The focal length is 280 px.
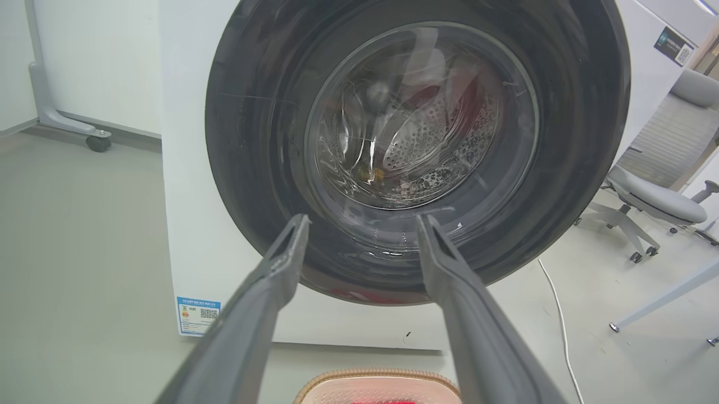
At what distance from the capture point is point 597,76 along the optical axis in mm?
276

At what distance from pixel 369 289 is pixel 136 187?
2.649 ft

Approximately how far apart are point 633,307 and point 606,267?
0.822 ft

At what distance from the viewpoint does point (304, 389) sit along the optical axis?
382 millimetres

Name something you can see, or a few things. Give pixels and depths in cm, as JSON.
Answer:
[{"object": "office chair", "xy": [656, 191], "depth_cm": 132.7}]

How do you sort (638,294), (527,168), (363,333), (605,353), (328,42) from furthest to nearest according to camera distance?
1. (638,294)
2. (605,353)
3. (363,333)
4. (527,168)
5. (328,42)

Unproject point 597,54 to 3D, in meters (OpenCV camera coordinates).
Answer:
(0.238, -0.142, 0.263)

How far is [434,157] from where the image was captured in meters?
0.399

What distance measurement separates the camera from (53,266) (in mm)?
551

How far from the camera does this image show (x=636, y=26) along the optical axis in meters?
0.272

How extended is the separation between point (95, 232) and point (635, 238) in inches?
90.56

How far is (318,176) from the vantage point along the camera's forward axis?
35.5 centimetres

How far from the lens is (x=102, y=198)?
738 millimetres

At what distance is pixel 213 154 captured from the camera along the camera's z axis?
0.285 metres

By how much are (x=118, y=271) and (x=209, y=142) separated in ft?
1.761

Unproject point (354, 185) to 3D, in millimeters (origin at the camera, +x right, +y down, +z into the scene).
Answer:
(-6, -15, 398)

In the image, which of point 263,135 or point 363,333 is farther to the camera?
point 363,333

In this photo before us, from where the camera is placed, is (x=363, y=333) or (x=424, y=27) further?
(x=363, y=333)
